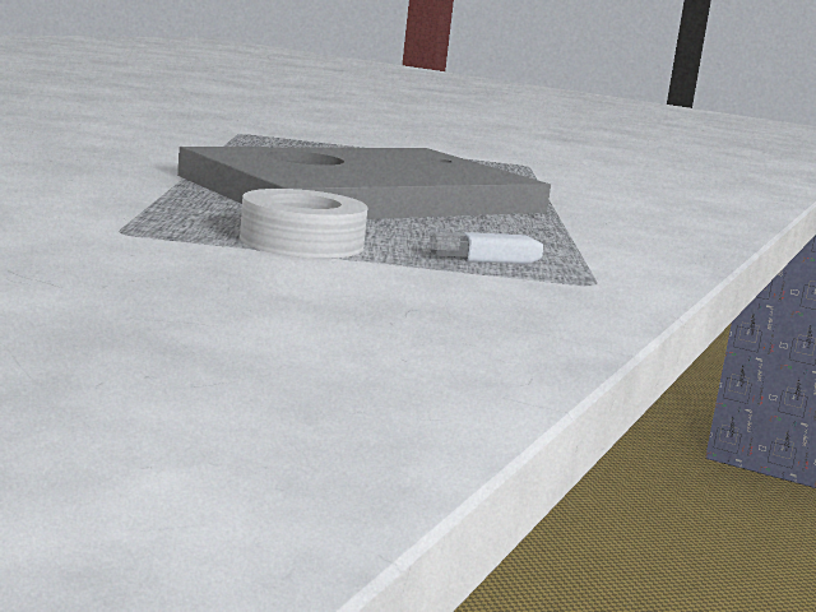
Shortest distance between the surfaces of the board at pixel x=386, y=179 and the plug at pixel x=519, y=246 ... 7 centimetres
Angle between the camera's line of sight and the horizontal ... 16 deg
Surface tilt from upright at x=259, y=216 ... 0 deg
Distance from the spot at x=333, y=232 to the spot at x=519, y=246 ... 9 centimetres
